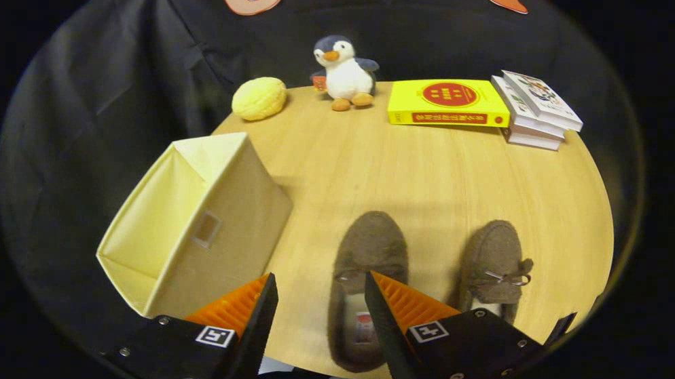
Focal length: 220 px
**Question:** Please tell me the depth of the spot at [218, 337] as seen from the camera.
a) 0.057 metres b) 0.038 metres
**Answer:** a

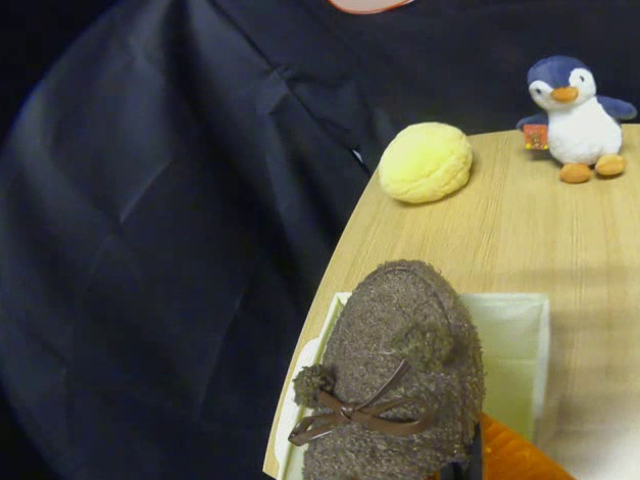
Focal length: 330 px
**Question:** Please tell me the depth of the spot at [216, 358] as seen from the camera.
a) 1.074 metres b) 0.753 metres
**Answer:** b

